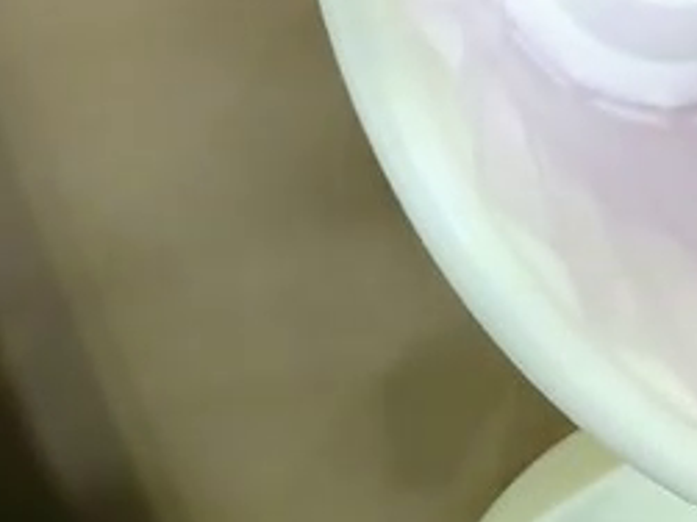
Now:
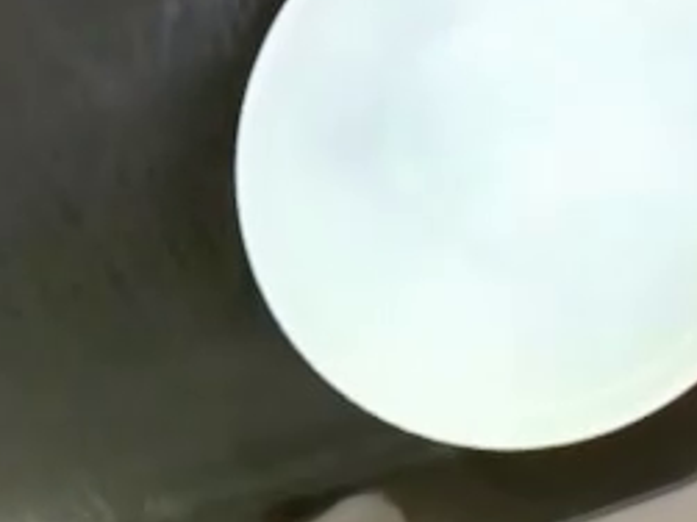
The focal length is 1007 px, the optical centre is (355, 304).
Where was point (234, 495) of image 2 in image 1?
out of view
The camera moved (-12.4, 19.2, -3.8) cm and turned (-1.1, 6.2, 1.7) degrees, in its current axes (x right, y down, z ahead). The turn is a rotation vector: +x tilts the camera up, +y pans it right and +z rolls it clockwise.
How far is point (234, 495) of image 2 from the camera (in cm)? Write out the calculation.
In image 1: out of view, so can't triangulate
Depth ≈ 26.6 cm
